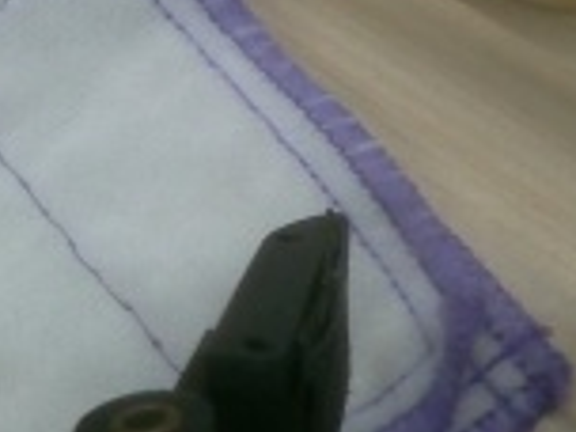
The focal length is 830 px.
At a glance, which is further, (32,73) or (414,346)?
(32,73)

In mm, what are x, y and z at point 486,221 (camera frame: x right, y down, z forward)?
(32, 1, 130)

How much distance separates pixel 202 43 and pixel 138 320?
4.9 cm

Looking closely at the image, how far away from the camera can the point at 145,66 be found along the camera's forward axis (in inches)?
5.75

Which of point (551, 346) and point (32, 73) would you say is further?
point (32, 73)

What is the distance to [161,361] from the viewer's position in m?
0.11

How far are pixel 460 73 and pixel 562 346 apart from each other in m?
0.05

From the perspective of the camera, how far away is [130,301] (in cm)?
12.7

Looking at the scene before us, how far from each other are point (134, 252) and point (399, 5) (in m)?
0.06

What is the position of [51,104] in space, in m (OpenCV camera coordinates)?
(-0.039, -0.019, 0.148)

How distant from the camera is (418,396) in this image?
0.398ft

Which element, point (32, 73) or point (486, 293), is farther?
point (32, 73)

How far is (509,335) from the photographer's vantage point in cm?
12.3

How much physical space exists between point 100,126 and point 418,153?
53 mm

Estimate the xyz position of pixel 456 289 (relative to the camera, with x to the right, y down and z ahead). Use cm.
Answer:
(2.6, 1.1, 12.5)

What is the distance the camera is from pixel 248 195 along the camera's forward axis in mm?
121

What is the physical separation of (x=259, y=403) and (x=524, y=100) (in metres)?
0.09

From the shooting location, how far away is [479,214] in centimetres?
13.1

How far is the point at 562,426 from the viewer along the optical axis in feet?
0.39

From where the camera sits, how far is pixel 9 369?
13.4 centimetres

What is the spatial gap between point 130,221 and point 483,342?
2.25 inches
